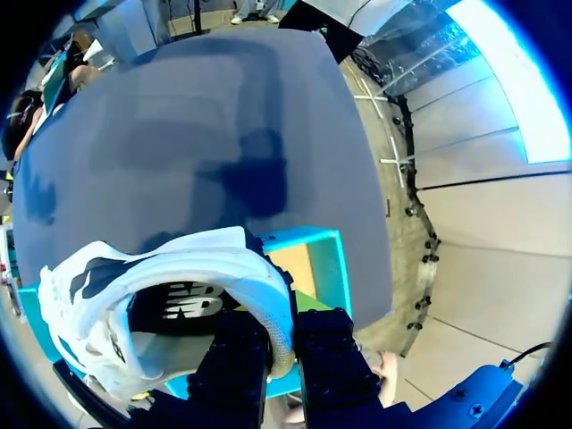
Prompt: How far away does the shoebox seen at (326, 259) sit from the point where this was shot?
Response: 31.4 centimetres

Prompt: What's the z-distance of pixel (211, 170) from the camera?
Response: 35.8 centimetres

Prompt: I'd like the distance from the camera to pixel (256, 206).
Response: 38.0 centimetres

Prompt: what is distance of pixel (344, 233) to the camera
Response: 42.6 centimetres

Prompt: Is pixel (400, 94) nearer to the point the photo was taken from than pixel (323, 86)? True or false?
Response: false

